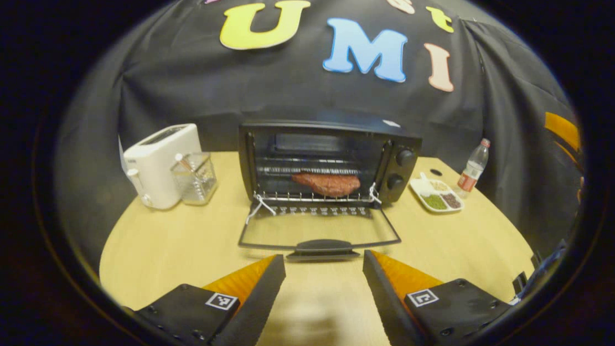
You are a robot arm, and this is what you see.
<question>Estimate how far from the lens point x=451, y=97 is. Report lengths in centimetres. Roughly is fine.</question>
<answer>It's 59cm away.</answer>
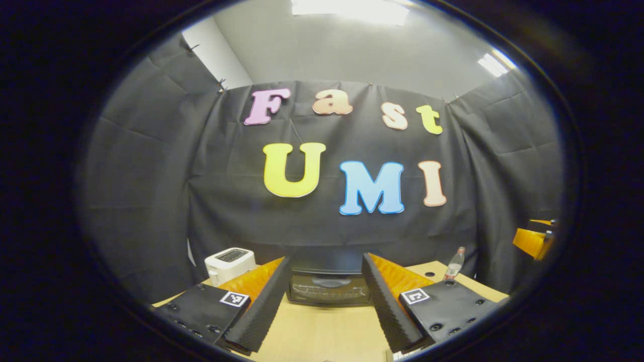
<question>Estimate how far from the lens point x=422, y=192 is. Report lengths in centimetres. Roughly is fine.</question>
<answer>It's 83cm away.</answer>
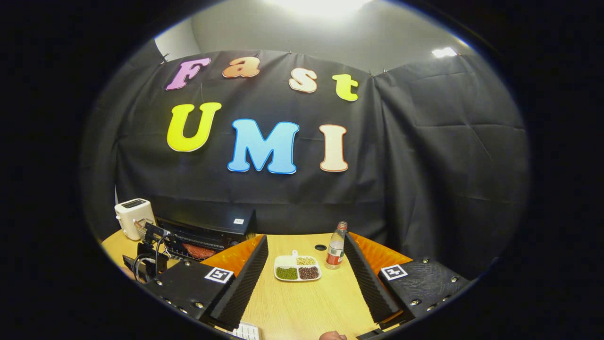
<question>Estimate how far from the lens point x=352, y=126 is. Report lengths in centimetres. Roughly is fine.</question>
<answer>It's 85cm away.</answer>
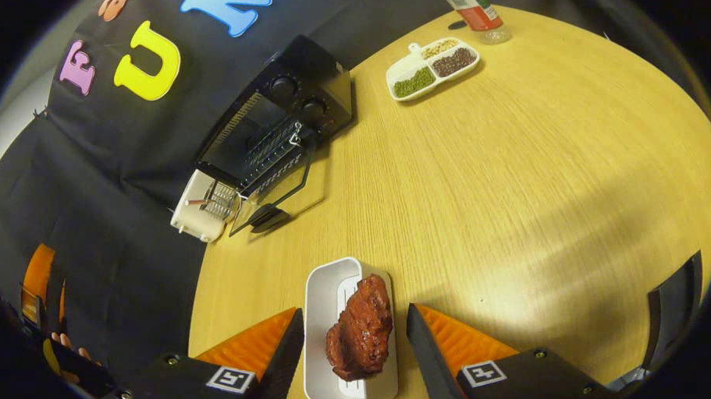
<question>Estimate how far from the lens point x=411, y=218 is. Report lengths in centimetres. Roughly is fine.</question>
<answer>It's 23cm away.</answer>
